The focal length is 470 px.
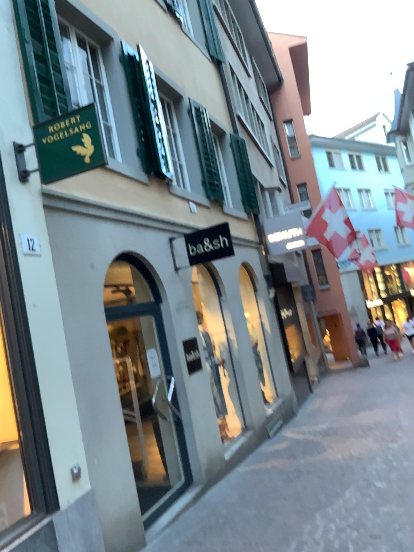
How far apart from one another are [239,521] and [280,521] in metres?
0.37

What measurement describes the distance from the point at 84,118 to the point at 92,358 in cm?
188

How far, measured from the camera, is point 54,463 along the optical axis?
124 inches

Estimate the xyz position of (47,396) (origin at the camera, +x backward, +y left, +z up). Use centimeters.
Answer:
(-322, 110, -88)

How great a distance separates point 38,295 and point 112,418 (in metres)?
1.28

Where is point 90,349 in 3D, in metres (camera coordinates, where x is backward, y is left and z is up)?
(-3.84, 0.95, -0.65)

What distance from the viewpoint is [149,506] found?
4395 millimetres

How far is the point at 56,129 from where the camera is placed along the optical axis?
342 cm

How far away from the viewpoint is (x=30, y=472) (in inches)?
120

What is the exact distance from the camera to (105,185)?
4.75 meters

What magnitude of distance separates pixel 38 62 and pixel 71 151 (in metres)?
1.21

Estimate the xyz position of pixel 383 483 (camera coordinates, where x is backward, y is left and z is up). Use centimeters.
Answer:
(-426, -163, -195)

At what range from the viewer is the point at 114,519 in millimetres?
3631

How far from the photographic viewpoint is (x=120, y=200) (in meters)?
4.72

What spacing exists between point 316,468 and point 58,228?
360 cm

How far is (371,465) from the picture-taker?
4.73m

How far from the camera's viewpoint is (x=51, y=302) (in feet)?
11.4
